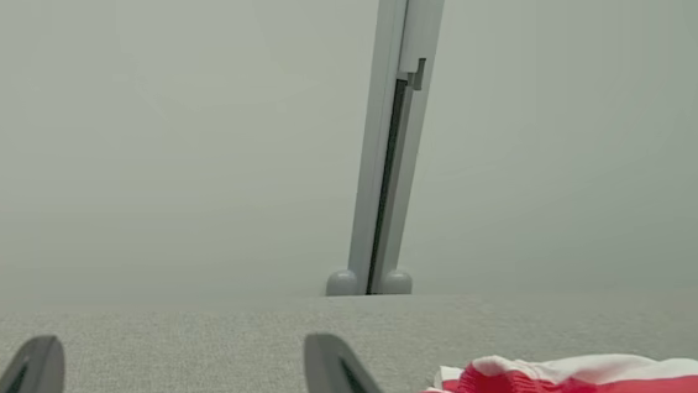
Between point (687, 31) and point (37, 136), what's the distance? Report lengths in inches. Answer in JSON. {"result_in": 29.8}
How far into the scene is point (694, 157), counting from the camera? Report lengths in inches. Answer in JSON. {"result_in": 34.8}
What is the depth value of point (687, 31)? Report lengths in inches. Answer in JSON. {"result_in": 32.5}
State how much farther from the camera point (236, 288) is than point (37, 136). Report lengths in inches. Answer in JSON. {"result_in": 4.4}
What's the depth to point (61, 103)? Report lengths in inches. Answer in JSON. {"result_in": 26.4}
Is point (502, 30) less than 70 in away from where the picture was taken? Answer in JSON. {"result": true}
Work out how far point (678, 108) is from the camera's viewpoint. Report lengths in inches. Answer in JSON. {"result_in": 33.7}
